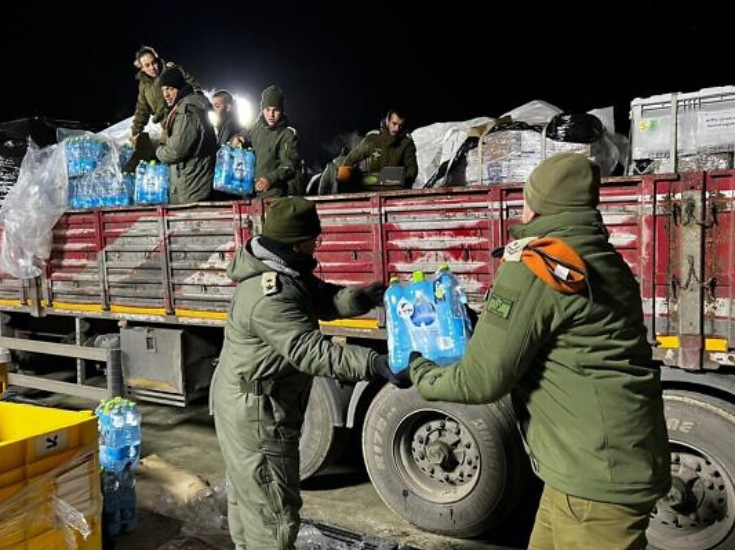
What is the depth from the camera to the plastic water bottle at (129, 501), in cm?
421.5
